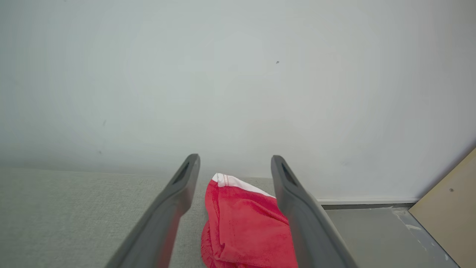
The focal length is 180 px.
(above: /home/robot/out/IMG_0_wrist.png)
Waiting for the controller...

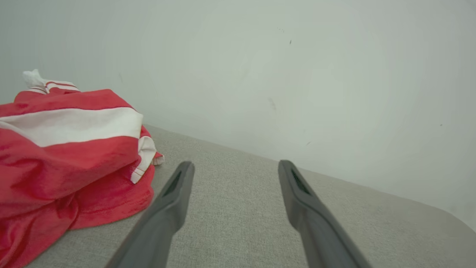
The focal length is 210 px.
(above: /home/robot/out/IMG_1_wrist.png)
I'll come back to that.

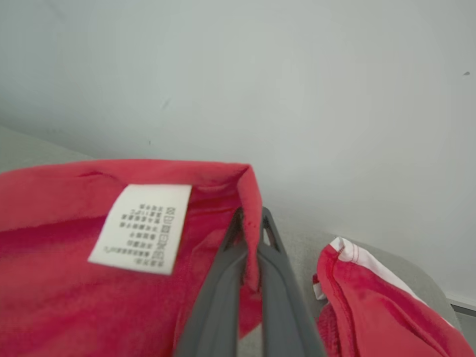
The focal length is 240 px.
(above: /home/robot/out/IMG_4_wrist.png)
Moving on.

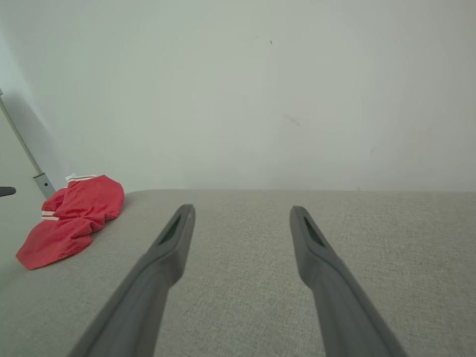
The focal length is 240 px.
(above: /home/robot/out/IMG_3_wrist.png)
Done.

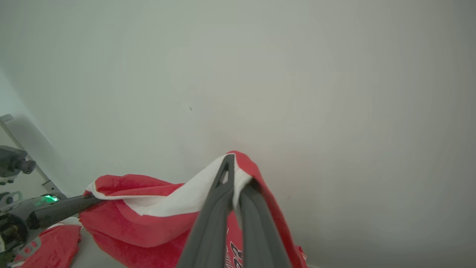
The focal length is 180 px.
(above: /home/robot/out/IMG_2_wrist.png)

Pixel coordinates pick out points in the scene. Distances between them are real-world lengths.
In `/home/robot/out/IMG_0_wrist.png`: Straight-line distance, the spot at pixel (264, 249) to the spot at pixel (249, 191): 10 centimeters.
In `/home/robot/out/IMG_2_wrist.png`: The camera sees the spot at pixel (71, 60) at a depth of 48 centimeters.
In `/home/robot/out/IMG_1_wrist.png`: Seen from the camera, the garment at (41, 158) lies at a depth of 14 centimeters.
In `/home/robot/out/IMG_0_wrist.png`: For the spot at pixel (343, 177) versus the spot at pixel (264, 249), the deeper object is the spot at pixel (343, 177).
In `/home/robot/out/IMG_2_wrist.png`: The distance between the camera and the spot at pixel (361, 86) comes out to 24 centimeters.
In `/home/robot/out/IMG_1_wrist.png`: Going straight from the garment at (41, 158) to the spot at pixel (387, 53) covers 71 centimeters.
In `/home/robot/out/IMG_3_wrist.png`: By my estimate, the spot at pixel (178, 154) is 73 centimeters from the camera.
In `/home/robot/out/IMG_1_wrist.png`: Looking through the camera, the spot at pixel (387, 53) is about 56 centimeters away.
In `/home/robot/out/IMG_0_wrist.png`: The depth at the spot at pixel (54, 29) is 31 centimeters.
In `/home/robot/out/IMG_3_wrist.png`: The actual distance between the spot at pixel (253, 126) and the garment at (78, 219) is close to 39 centimeters.
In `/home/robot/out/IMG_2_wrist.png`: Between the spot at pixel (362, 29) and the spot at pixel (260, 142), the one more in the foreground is the spot at pixel (362, 29).
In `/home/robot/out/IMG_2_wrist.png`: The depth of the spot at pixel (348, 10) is 21 centimeters.
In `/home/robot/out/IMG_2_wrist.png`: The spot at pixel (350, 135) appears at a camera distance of 28 centimeters.
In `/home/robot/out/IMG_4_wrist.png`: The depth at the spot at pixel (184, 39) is 32 centimeters.
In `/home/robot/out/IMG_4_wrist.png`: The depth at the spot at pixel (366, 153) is 38 centimeters.
